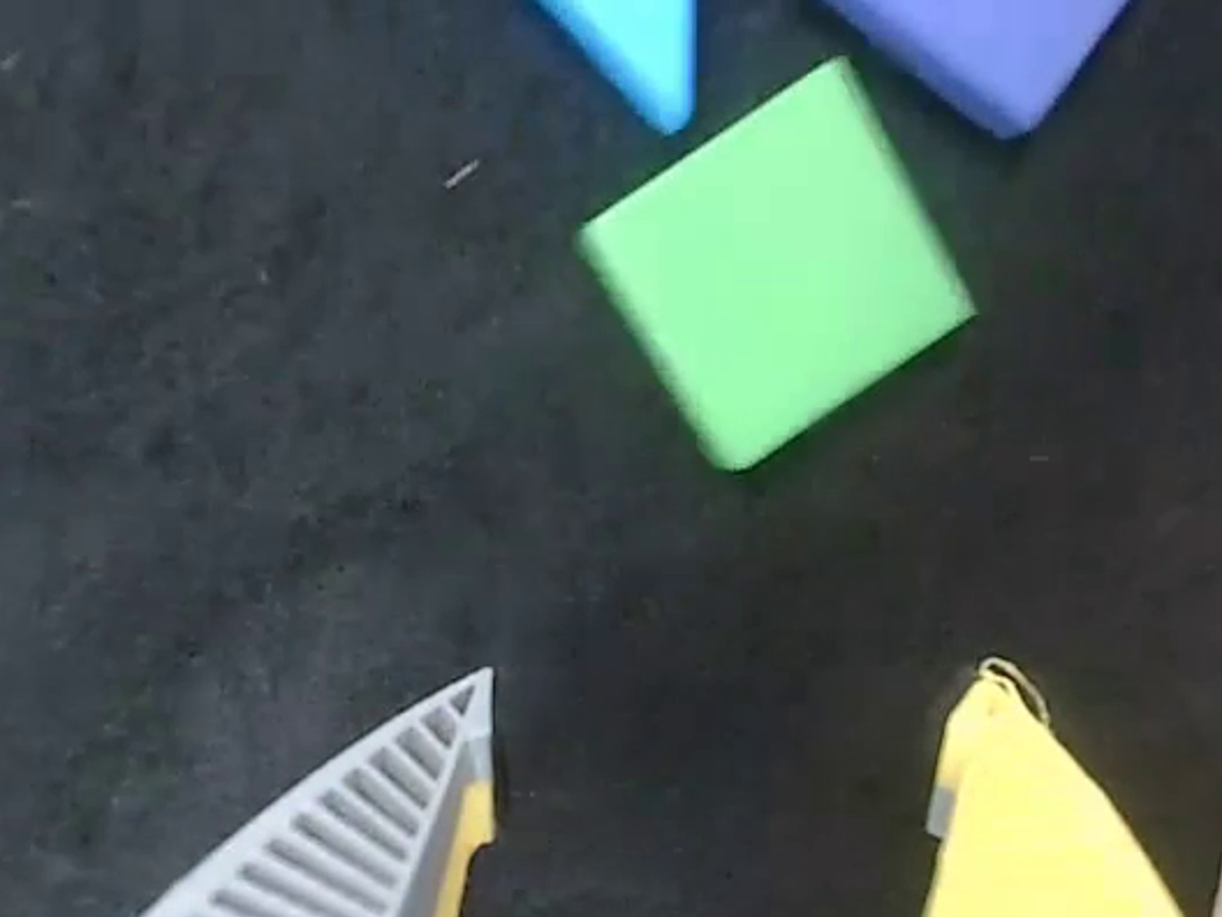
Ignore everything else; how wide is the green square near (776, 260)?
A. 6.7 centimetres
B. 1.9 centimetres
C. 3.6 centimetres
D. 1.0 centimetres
C.
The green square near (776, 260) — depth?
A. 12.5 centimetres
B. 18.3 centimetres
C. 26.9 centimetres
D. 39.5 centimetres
A.
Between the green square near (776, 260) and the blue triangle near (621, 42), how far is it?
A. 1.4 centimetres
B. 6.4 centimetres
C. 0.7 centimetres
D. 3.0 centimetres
D.
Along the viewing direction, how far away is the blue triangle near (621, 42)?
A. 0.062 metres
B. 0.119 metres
B.
